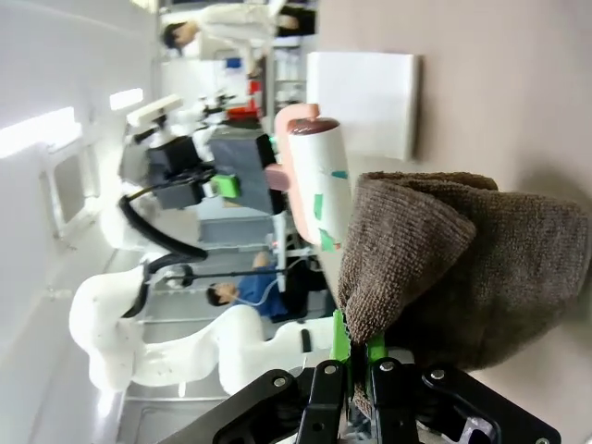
Q: depth from camera for the surface at column 511, row 102
A: around 0.17 m
Q: the depth at the surface at column 186, row 306?
A: around 4.02 m
Q: Does the surface at column 27, row 262 lie farther from the camera than the surface at column 314, row 56? Yes or no?
A: yes
